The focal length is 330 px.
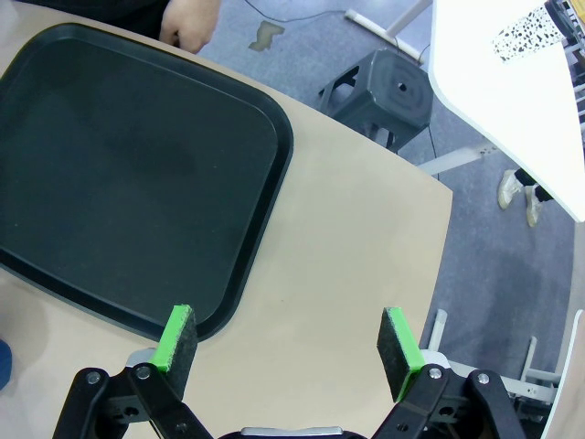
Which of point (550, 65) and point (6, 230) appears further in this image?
point (550, 65)

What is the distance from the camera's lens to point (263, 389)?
0.315 metres

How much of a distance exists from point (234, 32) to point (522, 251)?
194.3 cm

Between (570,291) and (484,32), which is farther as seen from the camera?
(570,291)

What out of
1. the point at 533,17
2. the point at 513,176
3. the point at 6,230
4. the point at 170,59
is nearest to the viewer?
the point at 6,230

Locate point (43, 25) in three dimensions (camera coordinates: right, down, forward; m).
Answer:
(-0.307, -0.246, 0.265)

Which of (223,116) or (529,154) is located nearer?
(223,116)

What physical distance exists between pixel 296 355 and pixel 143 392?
10.45 inches

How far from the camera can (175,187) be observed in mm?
304

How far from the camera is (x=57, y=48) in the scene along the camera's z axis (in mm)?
269

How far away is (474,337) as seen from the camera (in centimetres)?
146.4

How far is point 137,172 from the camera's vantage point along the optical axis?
0.962 feet

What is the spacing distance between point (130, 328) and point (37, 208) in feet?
0.495

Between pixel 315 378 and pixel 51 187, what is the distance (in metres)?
0.338

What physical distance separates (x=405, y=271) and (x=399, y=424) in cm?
33.0

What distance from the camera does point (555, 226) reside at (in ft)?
6.081

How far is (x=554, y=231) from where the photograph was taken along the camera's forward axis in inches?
72.51

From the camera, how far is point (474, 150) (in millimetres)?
733

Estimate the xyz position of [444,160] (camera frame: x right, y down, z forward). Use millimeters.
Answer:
(421, -181, 845)

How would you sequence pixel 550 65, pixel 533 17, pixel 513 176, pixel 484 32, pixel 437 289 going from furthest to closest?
pixel 513 176
pixel 437 289
pixel 550 65
pixel 484 32
pixel 533 17

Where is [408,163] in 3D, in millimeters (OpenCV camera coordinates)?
(147, -80, 403)

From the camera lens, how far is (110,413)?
8.2 centimetres

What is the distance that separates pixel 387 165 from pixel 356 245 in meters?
0.110
